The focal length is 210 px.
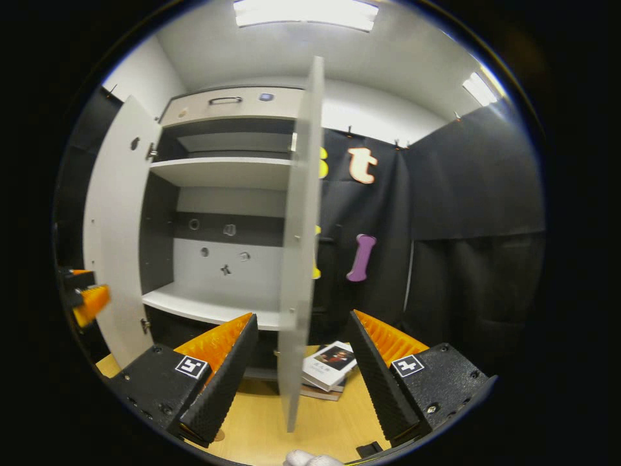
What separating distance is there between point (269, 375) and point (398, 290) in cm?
89.0

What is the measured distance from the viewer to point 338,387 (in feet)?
1.466

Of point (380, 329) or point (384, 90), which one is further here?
point (384, 90)

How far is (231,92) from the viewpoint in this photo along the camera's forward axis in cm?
47.2

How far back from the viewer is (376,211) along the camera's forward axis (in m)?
1.048

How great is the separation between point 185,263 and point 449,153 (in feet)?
4.734

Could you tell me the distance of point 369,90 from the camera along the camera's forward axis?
4.153 ft

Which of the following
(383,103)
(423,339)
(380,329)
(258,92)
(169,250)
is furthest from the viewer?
(383,103)

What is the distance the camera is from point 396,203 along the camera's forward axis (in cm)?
113.1

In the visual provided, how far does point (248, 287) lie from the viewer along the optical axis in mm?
725

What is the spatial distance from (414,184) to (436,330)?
99.1 cm

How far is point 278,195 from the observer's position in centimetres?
75.5

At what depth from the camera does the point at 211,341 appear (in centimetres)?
9.4

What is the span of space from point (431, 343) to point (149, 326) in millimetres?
1318

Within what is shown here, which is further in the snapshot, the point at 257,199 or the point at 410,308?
the point at 410,308

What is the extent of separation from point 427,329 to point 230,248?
43.99 inches

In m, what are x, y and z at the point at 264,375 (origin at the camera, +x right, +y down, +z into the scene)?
(-0.142, 0.521, 0.506)

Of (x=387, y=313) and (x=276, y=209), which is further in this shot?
(x=387, y=313)

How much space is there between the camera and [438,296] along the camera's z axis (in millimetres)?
913

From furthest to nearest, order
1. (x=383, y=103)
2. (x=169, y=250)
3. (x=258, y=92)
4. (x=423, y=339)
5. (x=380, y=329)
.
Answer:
1. (x=383, y=103)
2. (x=423, y=339)
3. (x=169, y=250)
4. (x=258, y=92)
5. (x=380, y=329)

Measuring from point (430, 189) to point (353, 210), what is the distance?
1.689 feet

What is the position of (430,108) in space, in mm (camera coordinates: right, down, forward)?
(1213, -1401, 1423)

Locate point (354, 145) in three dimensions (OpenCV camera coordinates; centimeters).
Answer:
(25.6, -56.6, 107.5)
